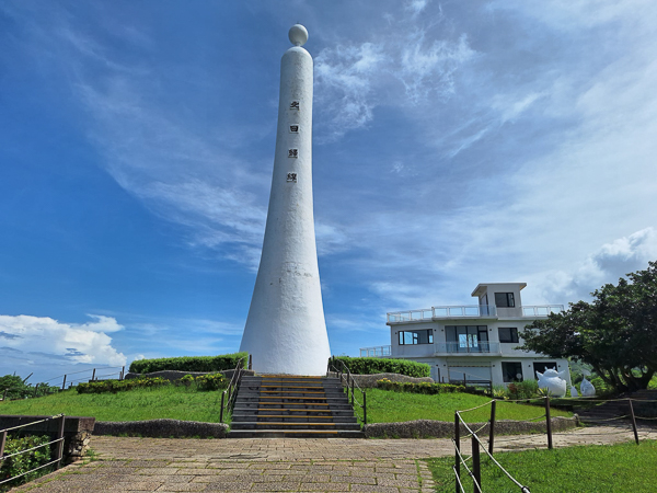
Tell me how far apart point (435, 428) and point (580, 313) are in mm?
13959

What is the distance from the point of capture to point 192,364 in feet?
57.0

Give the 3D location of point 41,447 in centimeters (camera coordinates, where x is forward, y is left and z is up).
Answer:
(672, 437, -306)

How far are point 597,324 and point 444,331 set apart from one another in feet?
37.2

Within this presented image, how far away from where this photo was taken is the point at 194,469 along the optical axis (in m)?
6.64

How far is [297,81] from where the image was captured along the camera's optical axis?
21641 millimetres

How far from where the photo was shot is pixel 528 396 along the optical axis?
19625 mm

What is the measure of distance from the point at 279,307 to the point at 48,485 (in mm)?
13075

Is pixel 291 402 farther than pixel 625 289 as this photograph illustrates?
No

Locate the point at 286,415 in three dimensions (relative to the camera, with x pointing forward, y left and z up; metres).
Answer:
(11.97, 1.14, -4.58)

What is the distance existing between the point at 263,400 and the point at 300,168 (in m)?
11.3

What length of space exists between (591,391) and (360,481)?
805 inches

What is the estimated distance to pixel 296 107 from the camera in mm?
21234

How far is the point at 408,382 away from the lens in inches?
657

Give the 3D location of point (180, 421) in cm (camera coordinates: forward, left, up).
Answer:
(1020, 343, -403)

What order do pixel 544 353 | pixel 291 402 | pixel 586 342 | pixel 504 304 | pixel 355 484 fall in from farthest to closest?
pixel 504 304
pixel 544 353
pixel 586 342
pixel 291 402
pixel 355 484

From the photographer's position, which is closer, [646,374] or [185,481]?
[185,481]

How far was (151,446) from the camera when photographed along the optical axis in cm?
880

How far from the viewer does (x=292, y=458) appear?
7539 mm

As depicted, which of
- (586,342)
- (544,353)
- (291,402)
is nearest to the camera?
(291,402)

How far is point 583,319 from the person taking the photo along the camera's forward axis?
20.8 metres

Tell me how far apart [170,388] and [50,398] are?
456 cm

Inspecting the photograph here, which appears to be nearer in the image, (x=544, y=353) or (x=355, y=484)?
(x=355, y=484)
